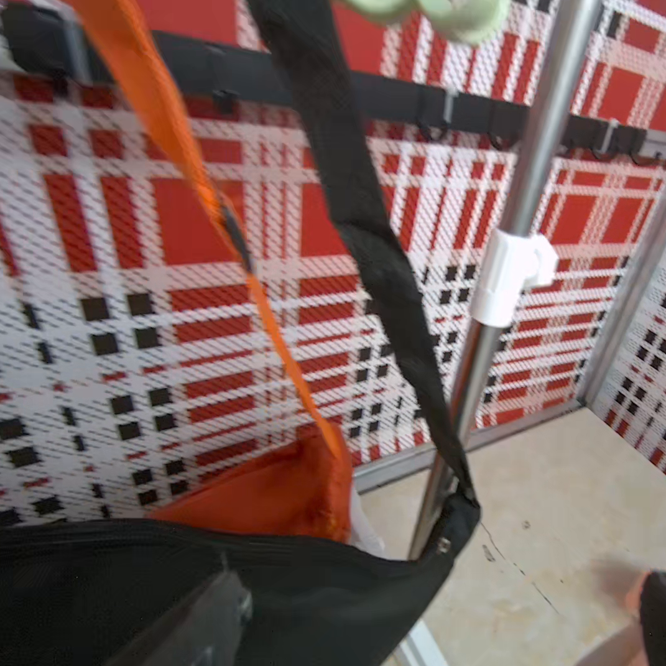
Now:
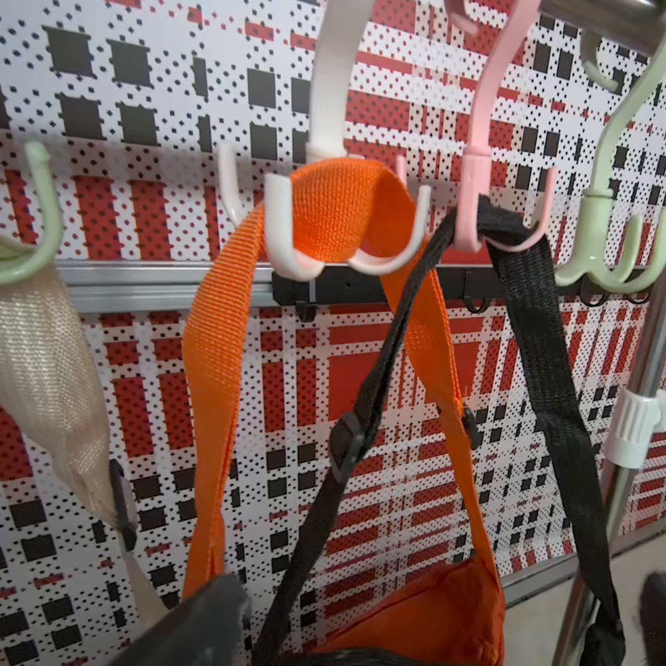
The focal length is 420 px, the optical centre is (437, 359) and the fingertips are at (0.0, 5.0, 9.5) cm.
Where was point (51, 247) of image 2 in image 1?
out of view
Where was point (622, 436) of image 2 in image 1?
[487, 287]
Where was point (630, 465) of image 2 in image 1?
[494, 322]
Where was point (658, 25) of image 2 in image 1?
out of view
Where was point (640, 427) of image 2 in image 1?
[505, 273]
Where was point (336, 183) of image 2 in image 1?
out of view
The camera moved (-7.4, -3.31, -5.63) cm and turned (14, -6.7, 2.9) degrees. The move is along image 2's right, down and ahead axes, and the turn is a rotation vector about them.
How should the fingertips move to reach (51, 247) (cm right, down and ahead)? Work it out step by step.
Same point in image 1: out of view, so can't triangulate
Estimated depth ≈ 12.5 cm
Right of the camera ≈ -11.5 cm
Down from the camera ≈ -3.1 cm
Offset = (right, down, depth) - fingertips = (-11.5, -3.1, 12.5) - (0.0, 5.0, 9.5) = (-11.5, -8.1, 3.0) cm
If I closed now, would that point be between the fingertips? no
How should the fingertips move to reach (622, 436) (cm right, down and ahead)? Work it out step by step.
Same point in image 1: (487, 287)
Lens distortion: small
Corrected for the turn = (487, 287) rotated by (-14, 6.7, -2.9) degrees = (536, 386)
Shift in x = 536 - 622 = -86 px
Pixels from centre = 536 - 437 = 99 px
Depth = (focal length · move right - pixels from centre · move ahead) / shift = (420 · (-7.4) - 99 · (-5.63)) / (-86) = (-3108 - (-557.37)) / (-86) = -2550.63 / (-86) = 29.7 cm
Right of the camera ≈ 13.1 cm
Down from the camera ≈ 5.1 cm
Offset = (right, down, depth) - fingertips = (13.1, 5.1, 29.7) - (0.0, 5.0, 9.5) = (13.1, 0.1, 20.2) cm
If I closed now, would that point be between the fingertips? no
